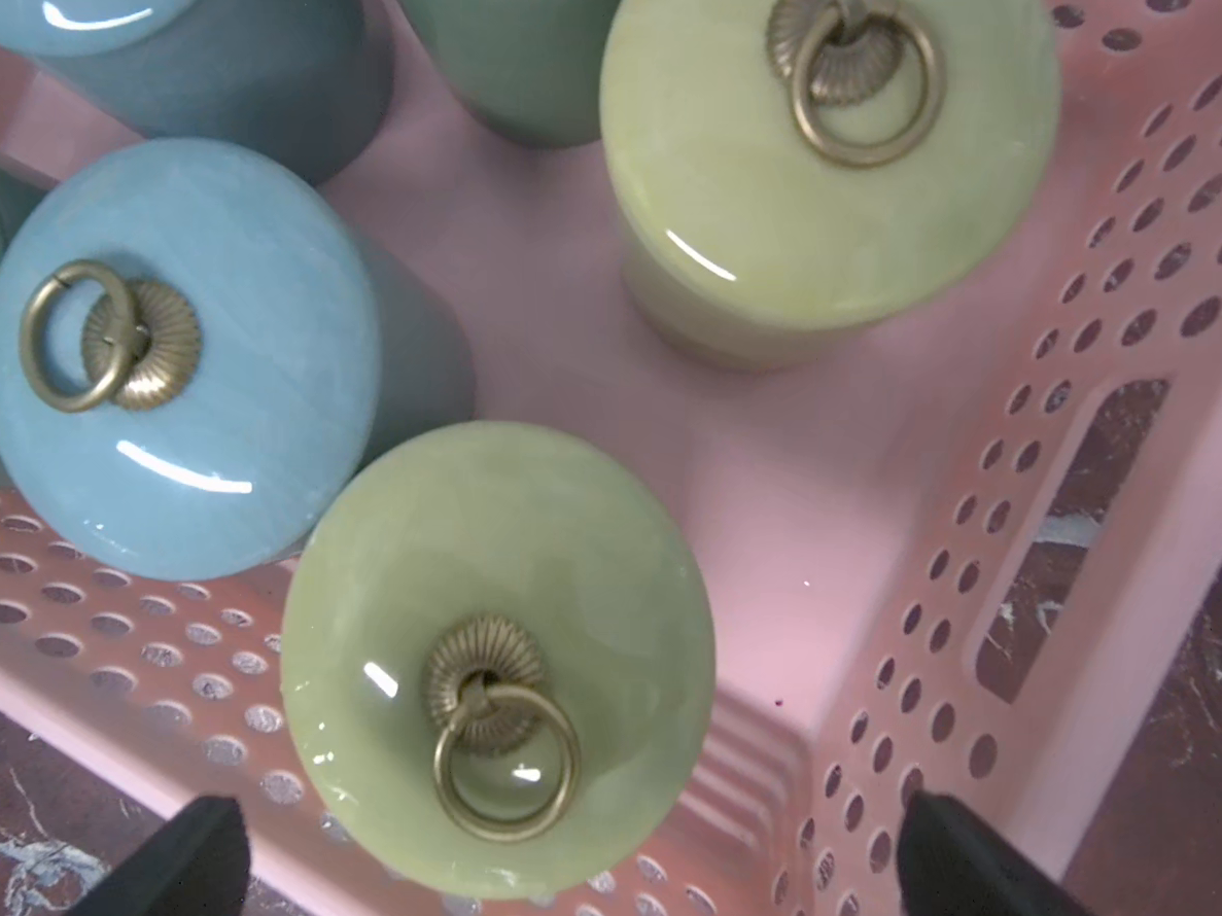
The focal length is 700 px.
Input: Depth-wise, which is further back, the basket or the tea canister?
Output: basket
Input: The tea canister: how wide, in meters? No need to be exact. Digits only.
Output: 0.08
